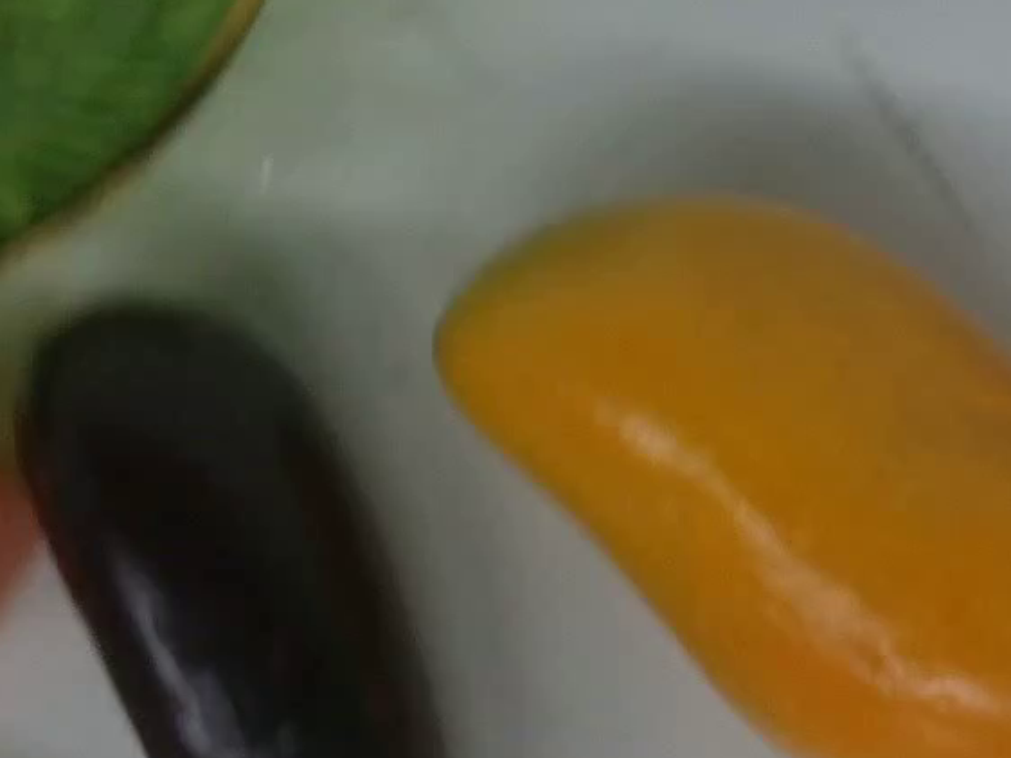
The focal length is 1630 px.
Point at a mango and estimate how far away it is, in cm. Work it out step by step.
Location: (832, 494)
Edges: (683, 644), (1003, 348)
Span in pixels = √((1003 - 683)² + (644 - 348)²) = 436 px
Real span ≈ 6.3 cm
Depth = focal length × real span / span in pixels = 1630 × 6.3 / 436 = 23.6 cm
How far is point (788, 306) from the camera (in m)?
0.23
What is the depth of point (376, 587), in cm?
25.1
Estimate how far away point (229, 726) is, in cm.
22.8
